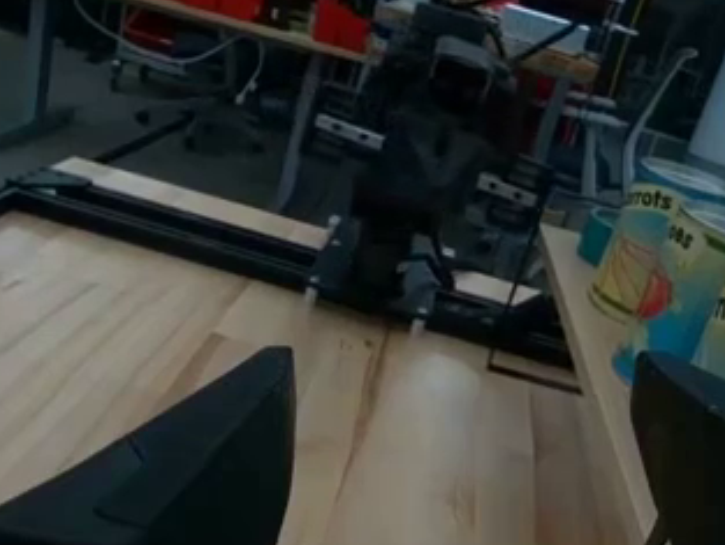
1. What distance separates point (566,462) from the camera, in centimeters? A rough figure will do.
62cm
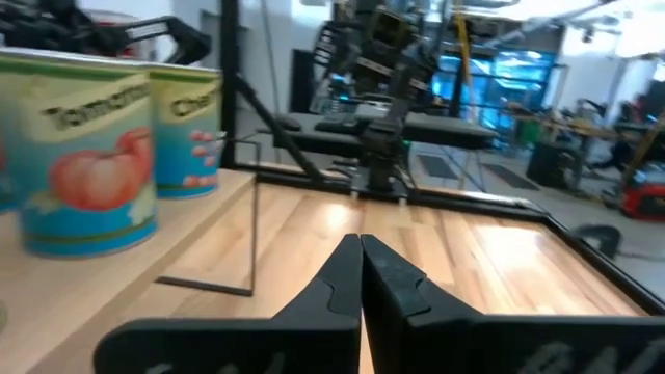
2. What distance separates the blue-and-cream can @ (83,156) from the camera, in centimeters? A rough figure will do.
16cm
